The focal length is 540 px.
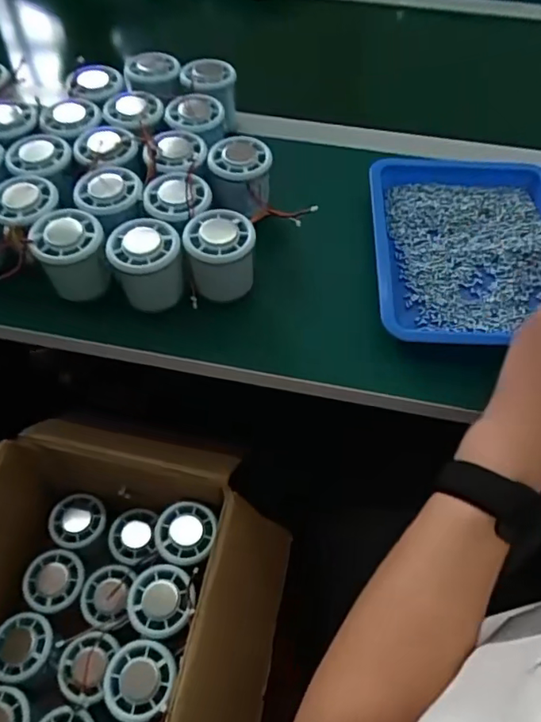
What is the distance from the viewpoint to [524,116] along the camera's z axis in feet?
2.96

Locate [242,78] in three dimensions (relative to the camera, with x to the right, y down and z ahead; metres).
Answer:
(-0.049, -0.496, 0.948)

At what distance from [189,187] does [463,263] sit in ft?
0.83

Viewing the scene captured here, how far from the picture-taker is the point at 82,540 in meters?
0.55

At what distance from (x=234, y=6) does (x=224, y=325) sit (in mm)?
614

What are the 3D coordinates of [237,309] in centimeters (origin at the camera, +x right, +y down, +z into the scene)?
(-2.9, -4.5, 47.3)

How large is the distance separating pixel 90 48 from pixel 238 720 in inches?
45.45

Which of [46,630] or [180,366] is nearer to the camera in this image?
[180,366]

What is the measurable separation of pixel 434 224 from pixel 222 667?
1.374 ft

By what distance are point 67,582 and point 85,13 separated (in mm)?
946

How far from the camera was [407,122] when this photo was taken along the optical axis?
38.04 inches

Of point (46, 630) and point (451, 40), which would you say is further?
point (451, 40)

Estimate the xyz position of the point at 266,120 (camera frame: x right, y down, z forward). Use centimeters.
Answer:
(-0.4, -27.3, 61.4)

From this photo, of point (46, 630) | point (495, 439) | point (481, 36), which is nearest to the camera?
point (495, 439)

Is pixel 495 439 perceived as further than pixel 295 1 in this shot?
No

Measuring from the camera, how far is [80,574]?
0.53 meters

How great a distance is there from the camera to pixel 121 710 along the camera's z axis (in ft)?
1.38

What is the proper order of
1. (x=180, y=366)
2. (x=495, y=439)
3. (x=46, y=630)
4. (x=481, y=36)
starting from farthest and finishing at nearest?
(x=481, y=36) > (x=46, y=630) > (x=180, y=366) > (x=495, y=439)

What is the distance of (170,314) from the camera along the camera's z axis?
1.539 feet

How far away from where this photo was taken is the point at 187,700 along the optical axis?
1.238ft

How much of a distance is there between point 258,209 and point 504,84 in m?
0.60

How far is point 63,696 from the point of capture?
475mm

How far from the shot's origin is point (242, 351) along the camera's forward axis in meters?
0.49
